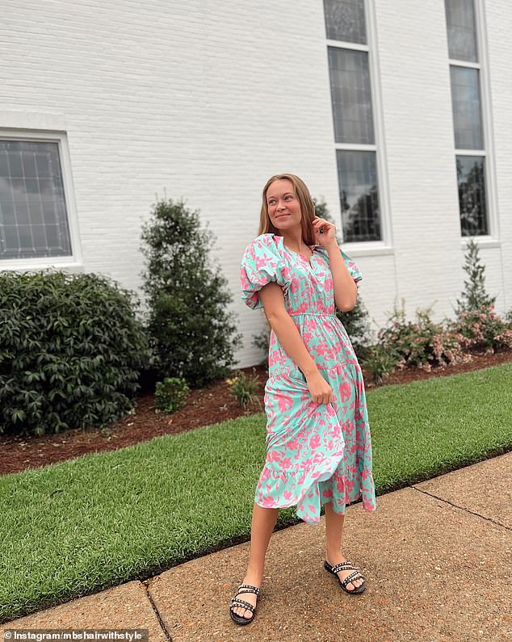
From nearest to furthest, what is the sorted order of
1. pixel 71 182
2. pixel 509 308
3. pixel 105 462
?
pixel 105 462 < pixel 71 182 < pixel 509 308

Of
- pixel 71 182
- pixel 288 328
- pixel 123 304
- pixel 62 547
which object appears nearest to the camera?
pixel 288 328

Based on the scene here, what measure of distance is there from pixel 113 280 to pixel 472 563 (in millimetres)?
5226

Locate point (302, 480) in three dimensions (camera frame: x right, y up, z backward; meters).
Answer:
(0.19, -0.64, -2.07)

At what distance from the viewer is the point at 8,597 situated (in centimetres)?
231

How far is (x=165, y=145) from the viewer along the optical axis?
693 cm

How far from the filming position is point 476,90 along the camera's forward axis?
32.5 feet

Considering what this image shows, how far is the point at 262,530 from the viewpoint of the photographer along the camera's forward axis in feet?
7.18

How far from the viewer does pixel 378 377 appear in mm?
6258

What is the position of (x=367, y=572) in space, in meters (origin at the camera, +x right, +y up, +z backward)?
(0.53, -1.19, -2.43)

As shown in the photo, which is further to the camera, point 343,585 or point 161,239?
point 161,239

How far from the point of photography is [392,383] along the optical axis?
6195 millimetres

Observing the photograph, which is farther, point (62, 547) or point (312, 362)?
point (62, 547)

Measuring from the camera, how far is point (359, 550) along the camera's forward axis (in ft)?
8.64

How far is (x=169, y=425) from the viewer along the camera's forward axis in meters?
5.09

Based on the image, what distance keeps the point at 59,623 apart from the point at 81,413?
2.99 meters

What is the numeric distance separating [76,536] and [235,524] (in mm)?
868

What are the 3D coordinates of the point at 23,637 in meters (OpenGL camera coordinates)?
(-0.96, -1.30, -2.12)

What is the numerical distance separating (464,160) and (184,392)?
740 cm

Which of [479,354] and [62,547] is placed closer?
[62,547]

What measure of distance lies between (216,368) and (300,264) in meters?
4.30

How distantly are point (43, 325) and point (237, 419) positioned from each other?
205 centimetres

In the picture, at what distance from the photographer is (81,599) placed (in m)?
2.35
